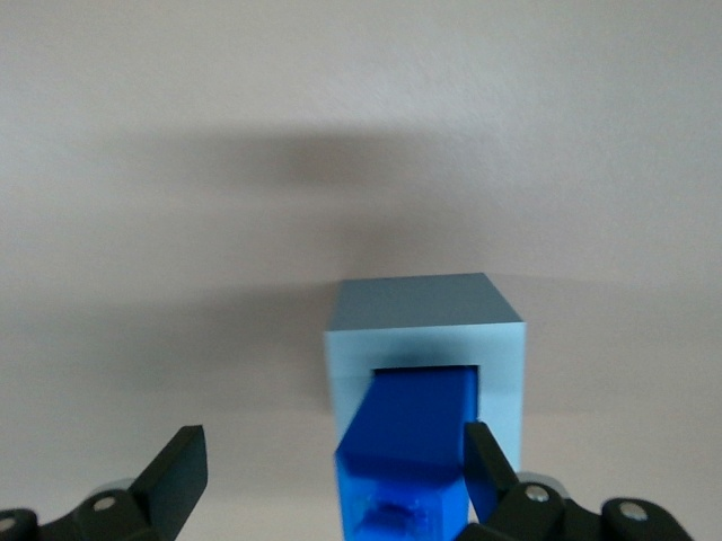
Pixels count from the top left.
- depth excess of the spot at pixel column 119, row 230 over the spot at pixel column 521, row 30: 3.6 cm
- the spot at pixel column 656, row 262 camera distance: 27.1 cm
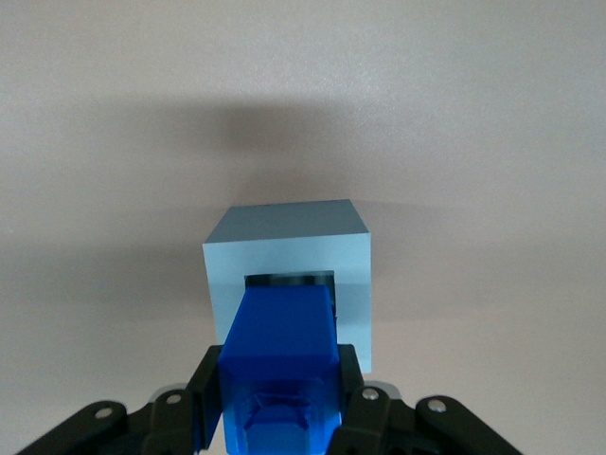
- depth excess of the spot at pixel column 514, row 286 over the spot at pixel column 266, row 320: 13.4 cm
- the spot at pixel column 549, row 409 camera distance: 33.8 cm
